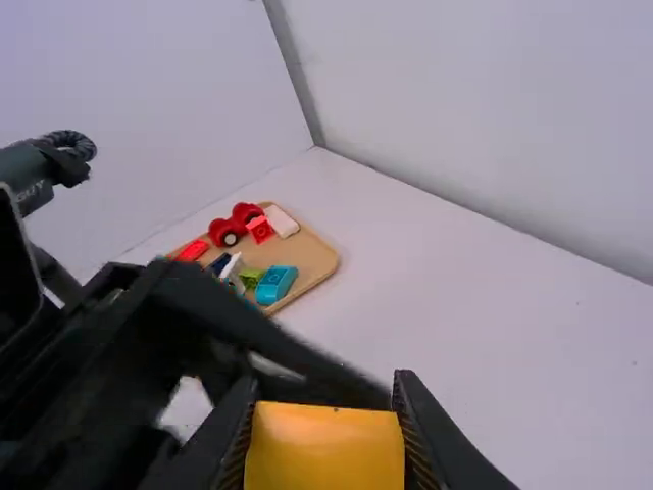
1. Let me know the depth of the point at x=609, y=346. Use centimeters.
Approximately 33.7cm.
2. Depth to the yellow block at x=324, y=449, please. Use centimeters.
Approximately 7.9cm.
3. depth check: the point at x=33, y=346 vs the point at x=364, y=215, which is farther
The point at x=364, y=215.
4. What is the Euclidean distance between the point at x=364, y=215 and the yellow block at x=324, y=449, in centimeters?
Approximately 53.8cm.
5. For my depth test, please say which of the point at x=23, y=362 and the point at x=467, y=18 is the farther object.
The point at x=467, y=18.
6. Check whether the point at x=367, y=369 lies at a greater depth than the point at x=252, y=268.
No.
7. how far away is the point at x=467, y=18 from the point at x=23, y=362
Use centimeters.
Approximately 47.7cm.
